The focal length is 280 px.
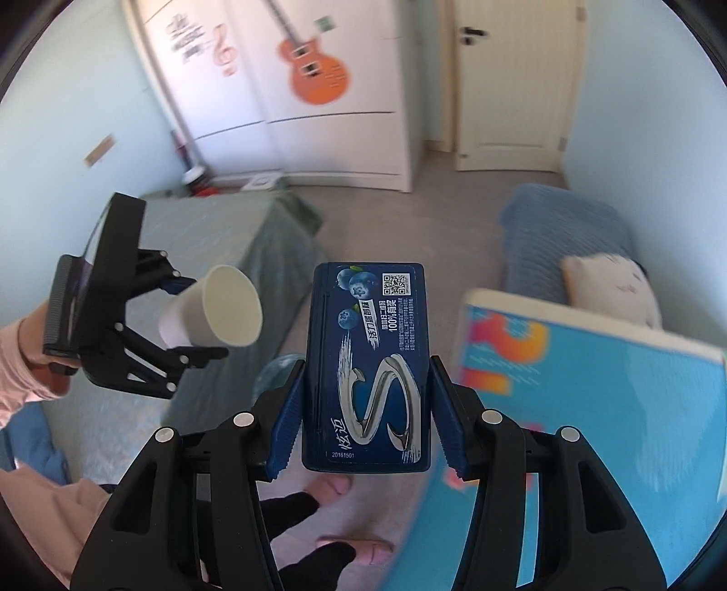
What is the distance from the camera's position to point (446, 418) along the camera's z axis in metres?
0.08

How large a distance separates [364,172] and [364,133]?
0.27 meters

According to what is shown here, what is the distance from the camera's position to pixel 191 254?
0.84 metres

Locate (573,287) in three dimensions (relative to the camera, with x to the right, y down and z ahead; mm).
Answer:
(483, -20, 526)

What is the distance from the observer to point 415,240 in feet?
4.38

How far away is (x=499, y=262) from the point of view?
119.7 centimetres

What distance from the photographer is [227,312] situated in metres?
0.20

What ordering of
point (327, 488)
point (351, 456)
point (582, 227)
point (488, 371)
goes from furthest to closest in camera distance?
point (327, 488), point (582, 227), point (488, 371), point (351, 456)

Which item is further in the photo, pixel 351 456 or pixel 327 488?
pixel 327 488

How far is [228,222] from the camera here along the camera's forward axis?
2.953ft

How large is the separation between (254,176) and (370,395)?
206.3 centimetres

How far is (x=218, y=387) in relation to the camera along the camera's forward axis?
0.78 metres

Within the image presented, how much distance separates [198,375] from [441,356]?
84.1 centimetres

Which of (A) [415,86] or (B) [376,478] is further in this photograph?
(A) [415,86]

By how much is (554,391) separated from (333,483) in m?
0.84

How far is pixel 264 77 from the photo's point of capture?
3.666 ft

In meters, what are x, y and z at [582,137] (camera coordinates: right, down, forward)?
(1.282, -0.946, 1.084)
